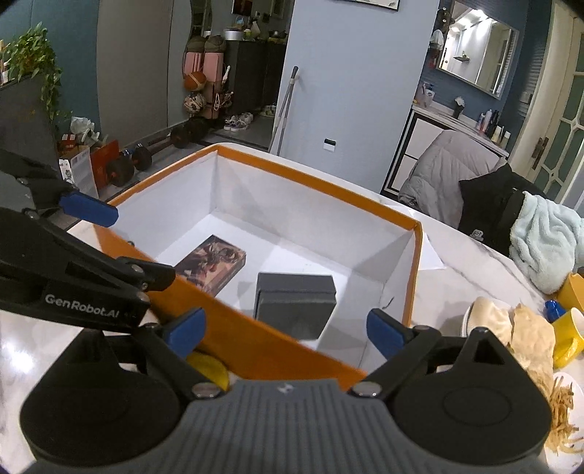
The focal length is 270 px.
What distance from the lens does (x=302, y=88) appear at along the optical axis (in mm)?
1666

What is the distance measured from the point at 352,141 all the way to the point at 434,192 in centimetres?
110.2

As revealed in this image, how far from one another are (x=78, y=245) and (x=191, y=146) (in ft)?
8.129

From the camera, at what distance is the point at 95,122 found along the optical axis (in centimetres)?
155.3

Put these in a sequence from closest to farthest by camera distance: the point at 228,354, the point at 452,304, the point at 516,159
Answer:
the point at 228,354
the point at 452,304
the point at 516,159

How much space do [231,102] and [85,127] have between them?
1.611 m

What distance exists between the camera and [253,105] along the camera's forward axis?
118.40 inches

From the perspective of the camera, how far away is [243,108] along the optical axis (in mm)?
2849

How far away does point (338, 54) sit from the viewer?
1.430 meters

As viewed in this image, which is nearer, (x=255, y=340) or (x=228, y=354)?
(x=255, y=340)

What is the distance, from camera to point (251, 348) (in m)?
0.191

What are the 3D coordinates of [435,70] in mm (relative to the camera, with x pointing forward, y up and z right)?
(1615, 1406, 1167)

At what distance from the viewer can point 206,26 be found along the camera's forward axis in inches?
79.60

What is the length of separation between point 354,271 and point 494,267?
1.152ft

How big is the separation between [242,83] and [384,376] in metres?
3.156

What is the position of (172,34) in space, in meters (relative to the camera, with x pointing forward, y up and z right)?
(1.741, 1.919, -1.046)

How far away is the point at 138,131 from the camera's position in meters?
2.022

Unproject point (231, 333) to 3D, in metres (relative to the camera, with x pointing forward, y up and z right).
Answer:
(0.191, -0.063, -0.042)

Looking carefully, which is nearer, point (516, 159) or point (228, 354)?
point (228, 354)

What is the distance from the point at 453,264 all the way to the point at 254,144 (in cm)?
233.4

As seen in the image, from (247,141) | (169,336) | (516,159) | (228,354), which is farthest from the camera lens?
(247,141)

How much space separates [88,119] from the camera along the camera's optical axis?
146.4 cm
